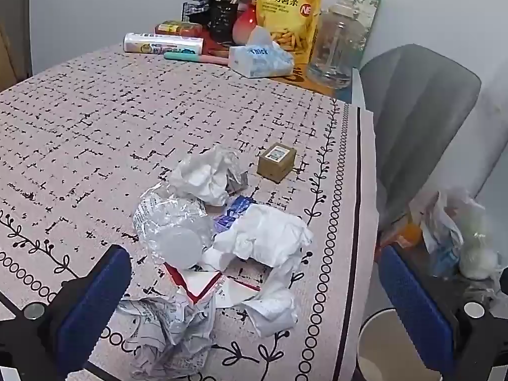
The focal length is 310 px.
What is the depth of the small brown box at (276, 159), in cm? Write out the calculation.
Physical size ~ 4.8 cm
Edges: (271, 180), (281, 144)
Size in the image = sqrt((281 - 271)**2 + (180 - 144)**2) = 37 px
Depth = focal length * physical size / size in the image = 310 * 4.8 / 37 = 40.2 cm
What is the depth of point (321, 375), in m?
0.19
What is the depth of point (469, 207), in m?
0.93
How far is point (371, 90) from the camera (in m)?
1.01
